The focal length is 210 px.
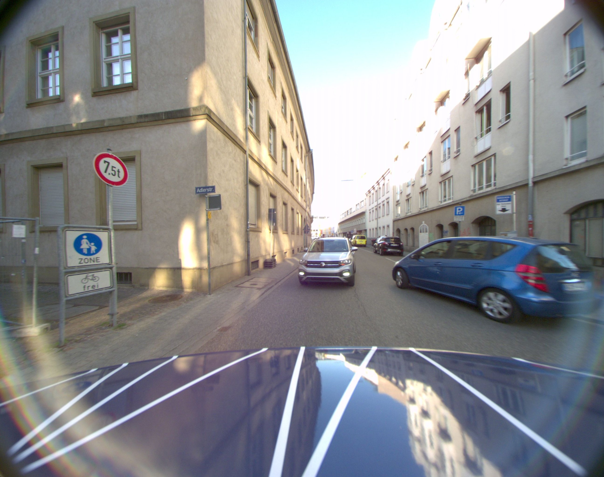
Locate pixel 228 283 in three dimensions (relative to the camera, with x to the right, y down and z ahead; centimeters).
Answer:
(-248, 142, 703)

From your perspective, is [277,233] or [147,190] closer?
[147,190]

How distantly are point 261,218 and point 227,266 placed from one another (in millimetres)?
3837

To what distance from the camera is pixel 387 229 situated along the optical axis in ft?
92.5

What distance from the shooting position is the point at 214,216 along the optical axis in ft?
20.7

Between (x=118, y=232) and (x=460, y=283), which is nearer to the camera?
(x=460, y=283)

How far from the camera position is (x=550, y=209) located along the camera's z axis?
7072 millimetres

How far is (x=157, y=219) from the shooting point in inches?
245

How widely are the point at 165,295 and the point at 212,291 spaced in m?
1.38

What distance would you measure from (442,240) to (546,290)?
13.3 meters

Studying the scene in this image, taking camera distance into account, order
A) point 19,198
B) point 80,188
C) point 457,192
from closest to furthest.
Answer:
point 80,188 → point 19,198 → point 457,192

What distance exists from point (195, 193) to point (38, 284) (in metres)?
6.71

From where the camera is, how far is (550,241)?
707 cm

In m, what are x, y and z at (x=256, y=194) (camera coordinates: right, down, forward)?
(-2.18, -2.16, 9.96)

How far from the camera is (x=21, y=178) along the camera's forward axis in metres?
7.17

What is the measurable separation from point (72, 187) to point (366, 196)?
132 ft

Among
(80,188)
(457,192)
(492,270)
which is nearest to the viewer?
(492,270)

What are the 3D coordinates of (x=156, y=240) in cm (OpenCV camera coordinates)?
(-432, 0, 625)

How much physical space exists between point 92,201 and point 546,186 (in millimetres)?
14875

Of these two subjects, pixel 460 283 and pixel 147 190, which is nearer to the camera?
pixel 460 283

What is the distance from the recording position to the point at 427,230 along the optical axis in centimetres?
1662

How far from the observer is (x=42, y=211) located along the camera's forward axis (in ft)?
23.8

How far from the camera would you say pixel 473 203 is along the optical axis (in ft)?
35.9
